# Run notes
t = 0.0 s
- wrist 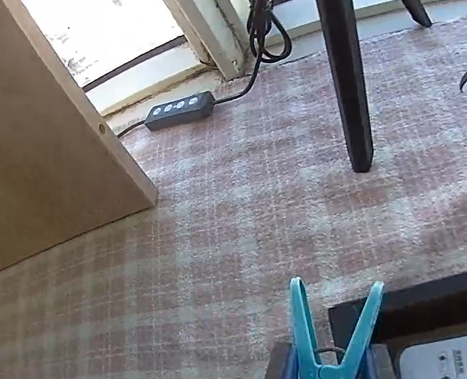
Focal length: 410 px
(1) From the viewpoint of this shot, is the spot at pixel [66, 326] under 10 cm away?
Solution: No
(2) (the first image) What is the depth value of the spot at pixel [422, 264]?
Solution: 19.7 cm
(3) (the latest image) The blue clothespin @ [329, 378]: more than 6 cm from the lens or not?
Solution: Yes
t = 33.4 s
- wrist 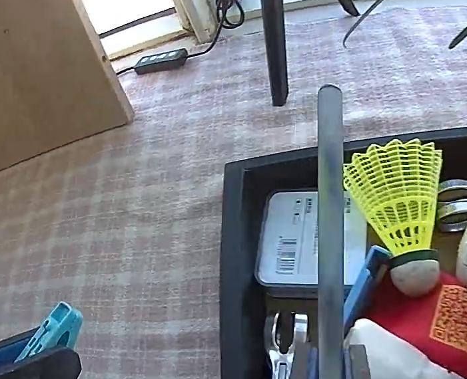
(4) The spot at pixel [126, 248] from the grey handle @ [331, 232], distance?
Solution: 23.6 cm
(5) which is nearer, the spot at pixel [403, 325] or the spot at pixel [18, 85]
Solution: The spot at pixel [403, 325]
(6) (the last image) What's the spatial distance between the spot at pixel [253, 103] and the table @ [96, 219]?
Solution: 17.1 cm
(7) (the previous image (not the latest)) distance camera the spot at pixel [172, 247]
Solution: 28.0 cm
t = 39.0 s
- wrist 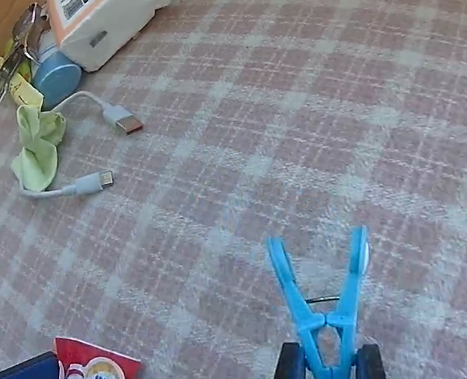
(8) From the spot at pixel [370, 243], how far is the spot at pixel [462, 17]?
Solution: 14.2 cm
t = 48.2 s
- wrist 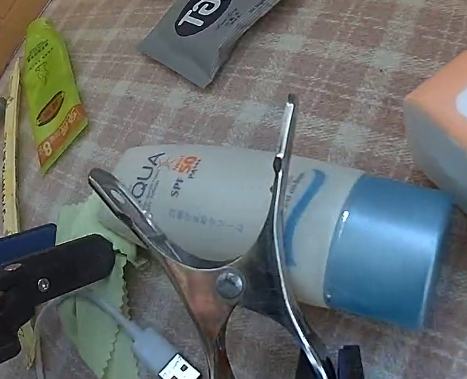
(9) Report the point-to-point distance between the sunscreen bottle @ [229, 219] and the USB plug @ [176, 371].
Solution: 6.4 cm
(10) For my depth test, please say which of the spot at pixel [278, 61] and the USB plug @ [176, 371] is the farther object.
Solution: The spot at pixel [278, 61]
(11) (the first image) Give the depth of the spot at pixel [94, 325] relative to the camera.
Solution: 28.0 cm
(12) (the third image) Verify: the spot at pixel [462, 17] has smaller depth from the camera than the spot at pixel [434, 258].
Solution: No
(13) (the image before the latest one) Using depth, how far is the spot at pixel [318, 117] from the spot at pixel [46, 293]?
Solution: 18.1 cm
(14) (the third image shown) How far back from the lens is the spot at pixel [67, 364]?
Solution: 18.1 cm
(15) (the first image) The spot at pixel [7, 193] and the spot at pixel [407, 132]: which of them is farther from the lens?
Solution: The spot at pixel [7, 193]
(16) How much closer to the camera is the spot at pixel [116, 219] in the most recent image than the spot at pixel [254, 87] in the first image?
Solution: 16.5 cm
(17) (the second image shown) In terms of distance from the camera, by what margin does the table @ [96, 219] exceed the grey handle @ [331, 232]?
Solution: 23.4 cm
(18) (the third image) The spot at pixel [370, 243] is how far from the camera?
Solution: 15.5 cm
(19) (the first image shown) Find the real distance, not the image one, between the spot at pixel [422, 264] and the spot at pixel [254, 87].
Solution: 19.8 cm
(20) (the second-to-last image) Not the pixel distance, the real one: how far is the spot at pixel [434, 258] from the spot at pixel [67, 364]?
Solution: 17.8 cm
